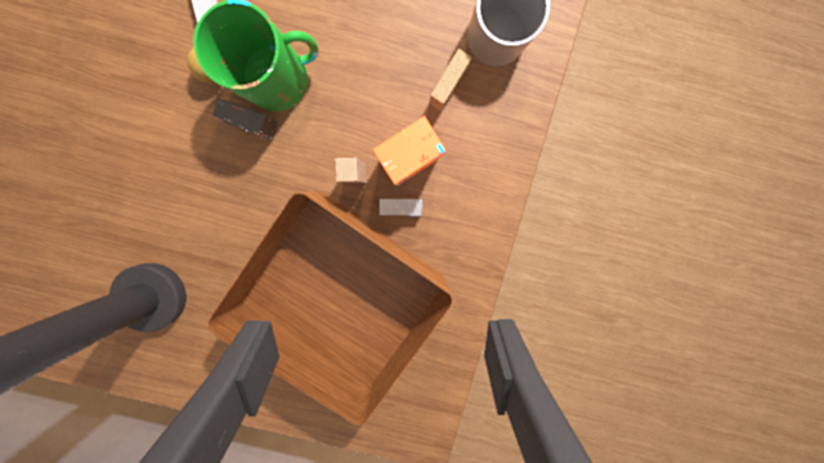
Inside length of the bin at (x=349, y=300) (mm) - 211mm
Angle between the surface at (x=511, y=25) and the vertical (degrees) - 90 deg
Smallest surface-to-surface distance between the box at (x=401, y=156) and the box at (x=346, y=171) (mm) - 20mm
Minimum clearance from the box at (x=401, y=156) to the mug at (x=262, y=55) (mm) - 124mm
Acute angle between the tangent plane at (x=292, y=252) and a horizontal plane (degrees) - 0 deg
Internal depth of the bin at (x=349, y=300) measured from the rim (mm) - 85mm
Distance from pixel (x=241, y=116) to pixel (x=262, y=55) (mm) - 92mm
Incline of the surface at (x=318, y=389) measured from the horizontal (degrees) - 90 deg
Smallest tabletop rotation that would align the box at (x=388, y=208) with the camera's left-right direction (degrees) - 1 deg
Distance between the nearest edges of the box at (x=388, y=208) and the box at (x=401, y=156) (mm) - 17mm
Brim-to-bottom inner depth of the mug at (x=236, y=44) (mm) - 101mm
